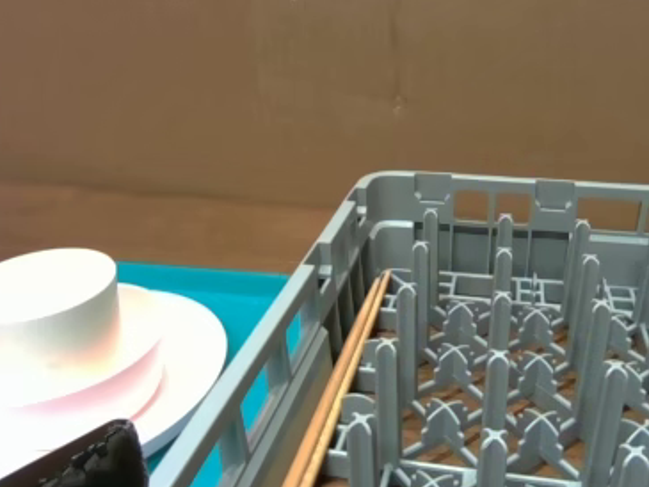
Please tell me the depth of the thin wooden stick at (342, 388) as seen from the camera. Measure in cm. Answer: about 34.4 centimeters
please estimate depth for the plate at (173, 359)
Measure in cm. Answer: about 40.0 centimeters
Need depth of the spot at (418, 215) from the camera. Measure in cm. Answer: about 46.4 centimeters
Which one is more in the foreground, the spot at (331, 68) or the spot at (25, 141)? Answer: the spot at (331, 68)
